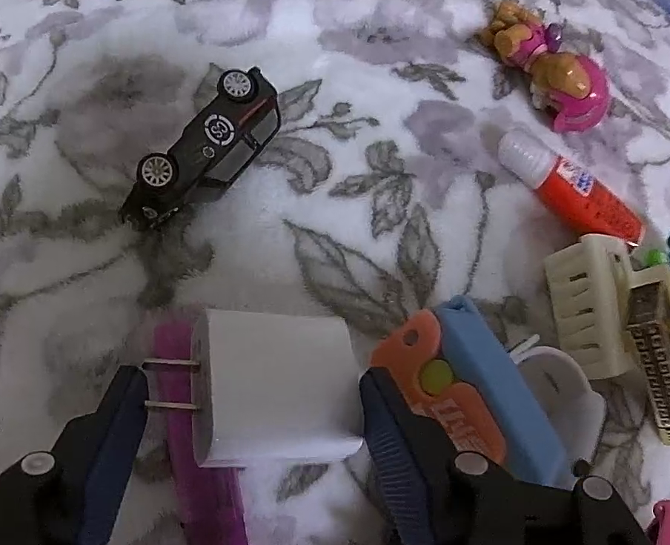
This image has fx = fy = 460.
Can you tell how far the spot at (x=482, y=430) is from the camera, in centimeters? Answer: approx. 11.2 centimeters
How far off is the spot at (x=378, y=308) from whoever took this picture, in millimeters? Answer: approx. 159 millimeters
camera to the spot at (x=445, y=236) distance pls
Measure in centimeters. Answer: approx. 17.3 centimeters
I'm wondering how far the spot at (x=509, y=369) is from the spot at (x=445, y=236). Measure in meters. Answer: approx. 0.067 meters
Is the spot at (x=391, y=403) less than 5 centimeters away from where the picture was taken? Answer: no
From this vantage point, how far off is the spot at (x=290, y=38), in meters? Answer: approx. 0.198 meters
